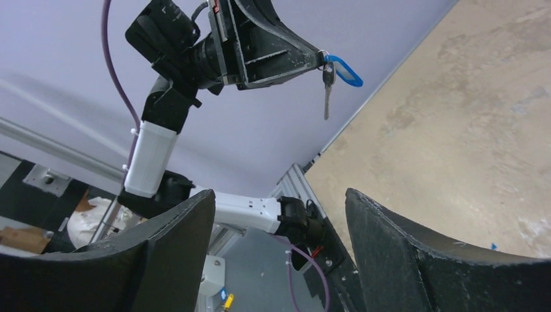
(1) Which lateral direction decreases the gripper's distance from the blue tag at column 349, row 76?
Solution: Right.
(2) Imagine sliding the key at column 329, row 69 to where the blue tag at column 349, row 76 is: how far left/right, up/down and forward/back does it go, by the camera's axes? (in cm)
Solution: 1.9 cm to the right, 0.4 cm down, 0.6 cm forward.
